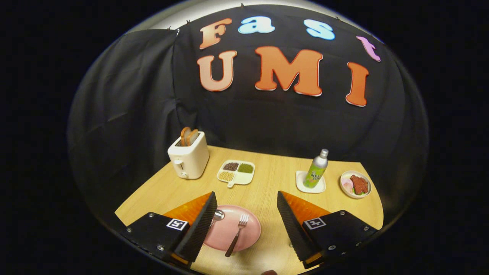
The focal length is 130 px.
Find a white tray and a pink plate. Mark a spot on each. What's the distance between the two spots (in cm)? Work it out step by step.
White tray: pixel (242, 178), depth ≈ 52.7 cm
Pink plate: pixel (224, 228), depth ≈ 29.6 cm
Gap across the image ≈ 13.7 cm
Depth gap = 52.7 - 29.6 = 23.1 cm
Straight-line distance = sqrt(gap across the image^2 + depth gap^2) = sqrt(13.7^2 + 23.1^2) = 26.9 cm
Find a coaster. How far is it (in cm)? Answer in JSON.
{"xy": [319, 188], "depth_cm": 43.6}
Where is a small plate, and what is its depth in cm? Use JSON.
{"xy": [347, 175], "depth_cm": 45.9}
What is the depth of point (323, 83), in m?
0.48
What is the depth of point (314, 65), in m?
0.44
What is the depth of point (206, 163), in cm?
62.3
